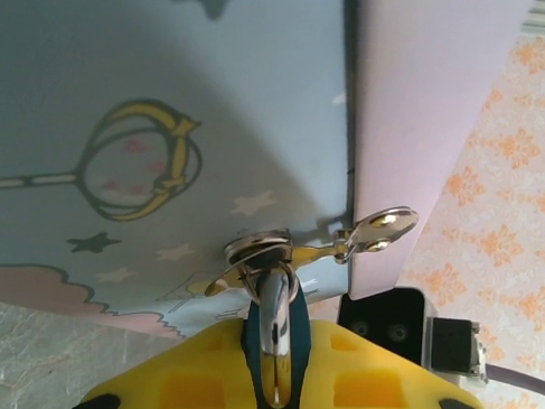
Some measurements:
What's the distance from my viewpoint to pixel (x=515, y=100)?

63.2 cm

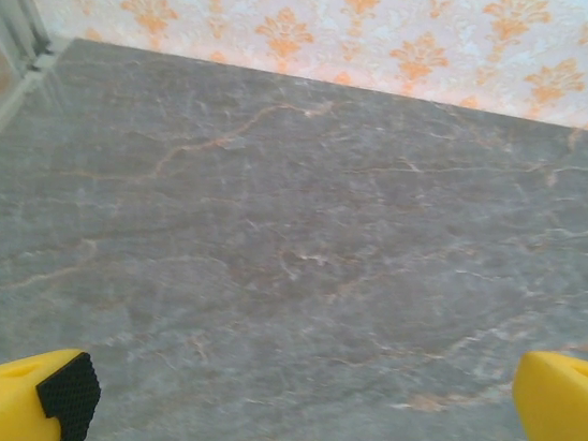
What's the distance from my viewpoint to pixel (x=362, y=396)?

27.8 cm

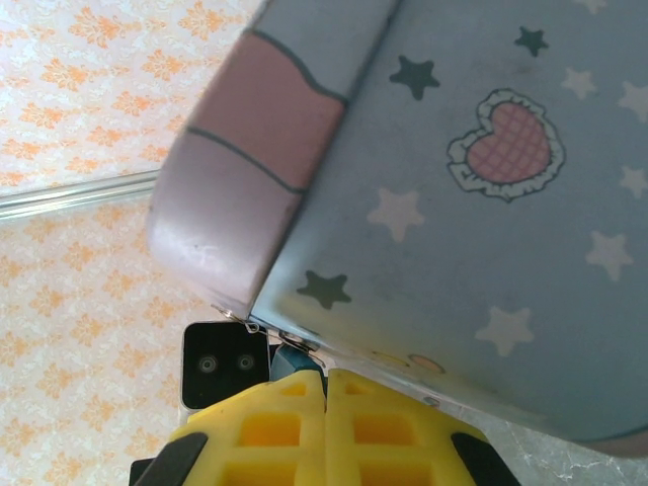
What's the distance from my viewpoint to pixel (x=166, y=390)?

69.5 cm

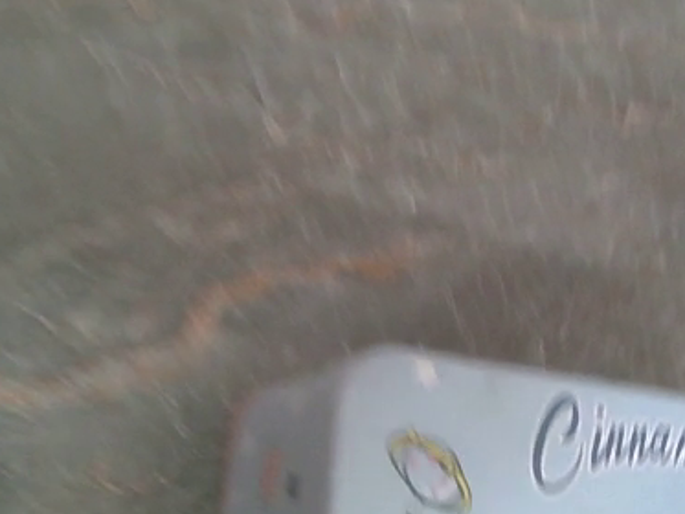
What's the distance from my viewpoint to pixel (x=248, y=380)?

21.1 cm

